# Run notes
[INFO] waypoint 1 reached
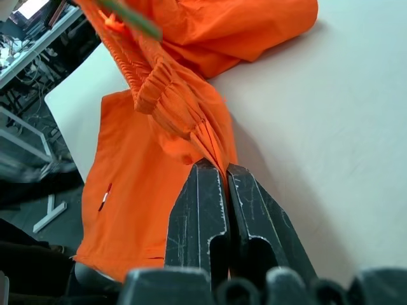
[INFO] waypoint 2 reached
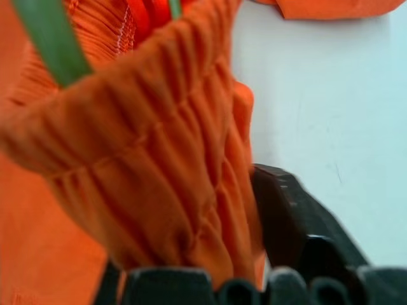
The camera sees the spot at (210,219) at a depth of 6.2 cm.
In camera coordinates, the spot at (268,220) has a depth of 7.2 cm.
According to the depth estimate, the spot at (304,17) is 19.2 cm from the camera.
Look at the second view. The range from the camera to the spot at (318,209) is 6.5 cm.
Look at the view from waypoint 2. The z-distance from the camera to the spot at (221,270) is 6.1 cm.
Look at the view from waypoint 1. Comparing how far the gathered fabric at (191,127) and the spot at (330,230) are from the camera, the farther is the spot at (330,230).
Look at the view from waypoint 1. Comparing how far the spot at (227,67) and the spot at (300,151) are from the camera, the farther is the spot at (227,67).
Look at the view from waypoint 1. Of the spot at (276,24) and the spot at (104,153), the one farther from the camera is the spot at (104,153).
